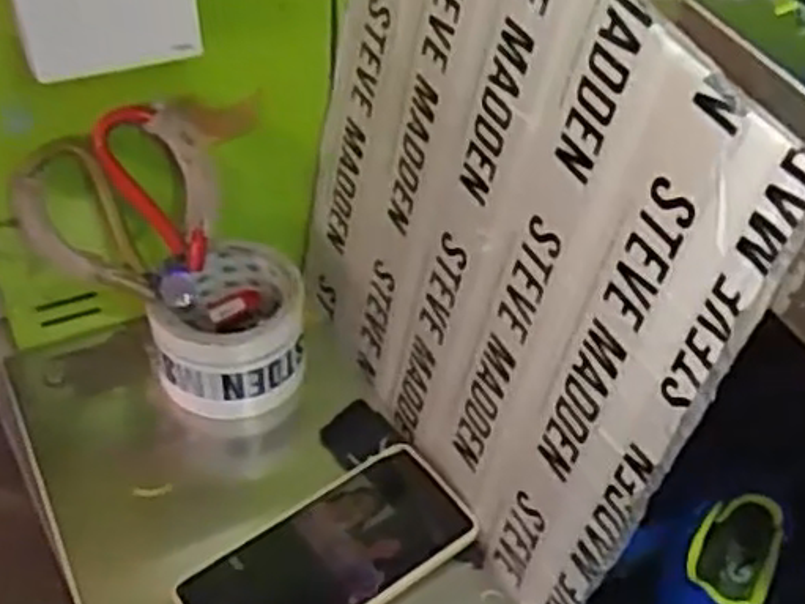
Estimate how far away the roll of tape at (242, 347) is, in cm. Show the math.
Endpoints: (225, 240), (225, 421)
Physical span ≈ 11.8 cm
Span in pixels = 421 − 240 = 181 px
Focal length ≈ 990 px
Depth = focal length × physical span / span in pixels = 990 × 11.8 / 181 = 64.5 cm
